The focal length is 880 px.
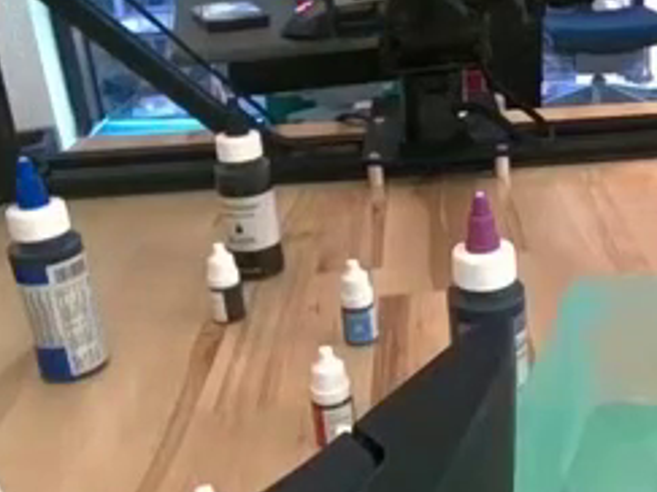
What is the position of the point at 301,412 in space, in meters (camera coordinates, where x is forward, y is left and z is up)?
(0.461, 0.011, -0.083)

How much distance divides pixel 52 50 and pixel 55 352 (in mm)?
3222

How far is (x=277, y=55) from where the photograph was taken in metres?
1.033

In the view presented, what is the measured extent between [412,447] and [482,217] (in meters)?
0.305

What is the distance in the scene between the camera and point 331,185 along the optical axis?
0.766m

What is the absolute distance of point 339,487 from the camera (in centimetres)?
6.8

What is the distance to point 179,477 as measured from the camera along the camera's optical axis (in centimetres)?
42.9

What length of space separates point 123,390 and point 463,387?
44.2 cm

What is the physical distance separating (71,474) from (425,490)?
1.326ft

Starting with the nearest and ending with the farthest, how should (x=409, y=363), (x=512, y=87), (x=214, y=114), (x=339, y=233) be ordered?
(x=409, y=363) < (x=339, y=233) < (x=214, y=114) < (x=512, y=87)

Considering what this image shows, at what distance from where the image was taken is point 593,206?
65.4 cm

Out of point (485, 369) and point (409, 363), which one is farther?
point (409, 363)

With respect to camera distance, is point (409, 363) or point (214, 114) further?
point (214, 114)

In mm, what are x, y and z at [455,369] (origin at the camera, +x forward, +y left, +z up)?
(90, -13, -13)

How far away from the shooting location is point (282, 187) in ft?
2.535

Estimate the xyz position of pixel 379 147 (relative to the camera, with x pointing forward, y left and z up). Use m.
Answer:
(0.769, -0.046, 0.085)

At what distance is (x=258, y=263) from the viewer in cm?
60.5

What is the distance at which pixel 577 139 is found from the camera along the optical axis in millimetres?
765

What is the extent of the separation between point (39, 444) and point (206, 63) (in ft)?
2.094

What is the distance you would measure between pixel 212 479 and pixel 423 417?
360 millimetres

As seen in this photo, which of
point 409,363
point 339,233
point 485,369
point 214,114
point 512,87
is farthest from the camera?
point 512,87

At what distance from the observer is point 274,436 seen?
17.53 inches

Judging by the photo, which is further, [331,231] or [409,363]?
[331,231]
